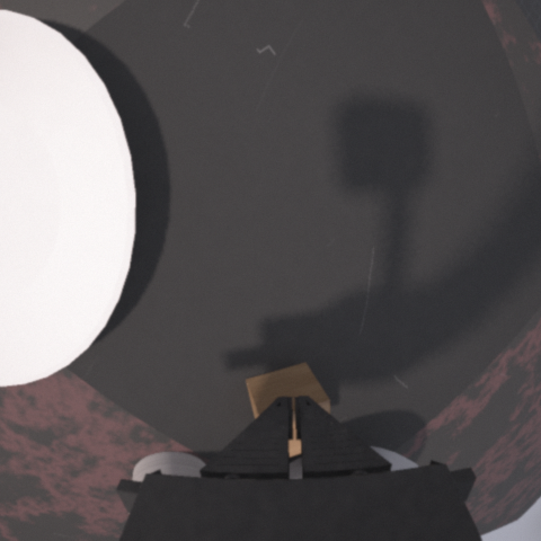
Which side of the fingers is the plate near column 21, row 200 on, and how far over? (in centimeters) Left 11.7 centimeters
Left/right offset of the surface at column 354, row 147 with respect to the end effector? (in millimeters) Right 31 millimeters
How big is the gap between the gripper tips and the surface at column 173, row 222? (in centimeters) Around 9.4 centimeters
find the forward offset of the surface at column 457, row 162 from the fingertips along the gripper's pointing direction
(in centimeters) Around 7.5 centimeters
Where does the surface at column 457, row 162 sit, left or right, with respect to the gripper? Right
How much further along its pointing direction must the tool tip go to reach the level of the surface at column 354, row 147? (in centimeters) Around 5.1 centimeters
